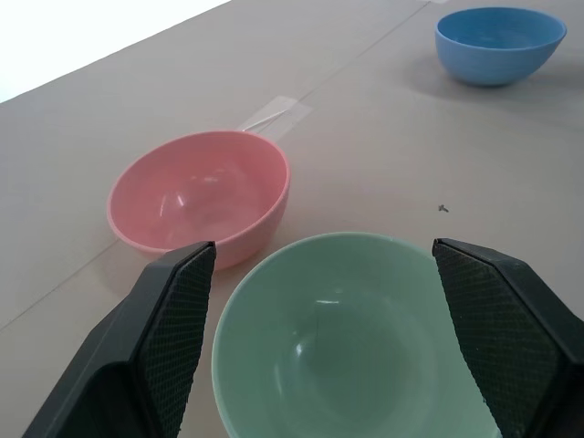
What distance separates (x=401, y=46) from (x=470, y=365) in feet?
1.70

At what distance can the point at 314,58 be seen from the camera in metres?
0.51

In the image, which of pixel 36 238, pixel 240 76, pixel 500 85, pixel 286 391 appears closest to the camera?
pixel 286 391

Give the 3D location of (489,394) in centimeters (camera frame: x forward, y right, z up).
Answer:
(7.5, 4.2, -3.7)

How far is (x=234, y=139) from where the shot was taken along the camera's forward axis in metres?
0.31

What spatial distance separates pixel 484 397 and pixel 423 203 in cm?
23.1

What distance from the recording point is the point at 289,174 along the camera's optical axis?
9.87 inches

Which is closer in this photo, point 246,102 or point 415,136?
point 415,136

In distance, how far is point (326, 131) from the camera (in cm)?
38.1

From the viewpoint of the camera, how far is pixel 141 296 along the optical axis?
68 millimetres

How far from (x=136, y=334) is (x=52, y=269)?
0.29 metres

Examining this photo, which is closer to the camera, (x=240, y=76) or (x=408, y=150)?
(x=408, y=150)

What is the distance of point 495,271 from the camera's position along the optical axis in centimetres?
7.4

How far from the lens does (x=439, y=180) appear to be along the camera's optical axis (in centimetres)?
30.9

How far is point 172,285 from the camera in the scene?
0.237 feet

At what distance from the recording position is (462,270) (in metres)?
0.09

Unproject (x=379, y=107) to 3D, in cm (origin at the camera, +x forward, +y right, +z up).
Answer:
(40.3, 9.8, 12.7)

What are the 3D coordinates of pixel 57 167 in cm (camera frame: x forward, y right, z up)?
(40.1, -26.5, 6.0)

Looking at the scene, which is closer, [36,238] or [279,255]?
[279,255]

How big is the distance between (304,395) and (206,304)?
0.421 feet

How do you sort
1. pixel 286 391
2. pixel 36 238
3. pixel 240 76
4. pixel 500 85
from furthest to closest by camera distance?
1. pixel 240 76
2. pixel 500 85
3. pixel 36 238
4. pixel 286 391

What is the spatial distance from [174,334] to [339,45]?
550 millimetres

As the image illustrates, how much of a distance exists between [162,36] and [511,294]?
73.1 centimetres
